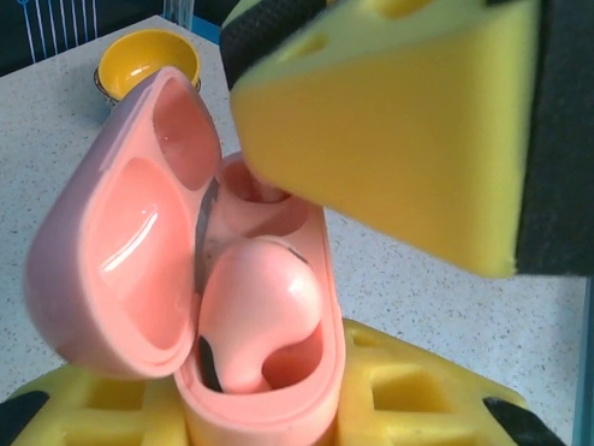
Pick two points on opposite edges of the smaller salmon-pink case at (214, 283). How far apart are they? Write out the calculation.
True size ≈ 4.1 cm
Edge pixels: (71, 178), (342, 377)
Size in pixels = √((342 - 71)² + (377 - 178)²) = 336 px
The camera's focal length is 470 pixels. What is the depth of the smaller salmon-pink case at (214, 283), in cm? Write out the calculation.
Distance from the camera = focal length × true size / size in pixels = 470 × 4.1 / 336 = 5.7 cm
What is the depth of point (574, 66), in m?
0.04
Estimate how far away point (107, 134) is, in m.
0.07
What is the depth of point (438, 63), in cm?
4.5
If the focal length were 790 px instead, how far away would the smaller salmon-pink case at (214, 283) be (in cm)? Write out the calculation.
Distance from the camera = focal length × true size / size in pixels = 790 × 4.1 / 336 = 9.6 cm
